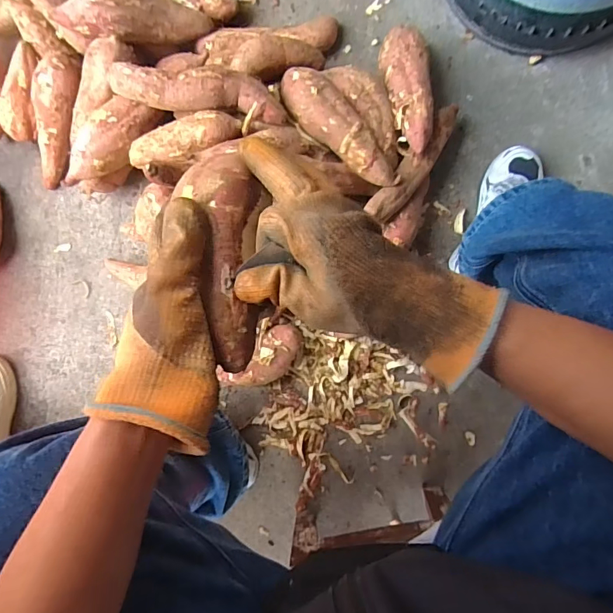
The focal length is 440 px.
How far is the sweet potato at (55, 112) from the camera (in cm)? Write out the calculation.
Opposite edges: (64, 54), (45, 187)
Physical span: about 22.1 cm
Span in pixels = sqrt((64 - 45)^2 + (187 - 54)^2) = 134 px
Distance from the camera = focal length * physical span / span in pixels = 440 * 22.1 / 134 = 72.6 cm
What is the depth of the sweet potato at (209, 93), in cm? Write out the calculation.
Opposite edges: (108, 79), (279, 101)
Physical span: about 24.8 cm
Span in pixels = sqrt((279 - 108)^2 + (101 - 79)^2) = 172 px
Distance from the camera = focal length * physical span / span in pixels = 440 * 24.8 / 172 = 63.4 cm
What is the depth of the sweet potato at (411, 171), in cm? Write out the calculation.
Opposite edges: (458, 108), (373, 218)
Physical span: about 21.3 cm
Span in pixels = sqrt((458 - 373)^2 + (218 - 108)^2) = 139 px
Distance from the camera = focal length * physical span / span in pixels = 440 * 21.3 / 139 = 67.4 cm
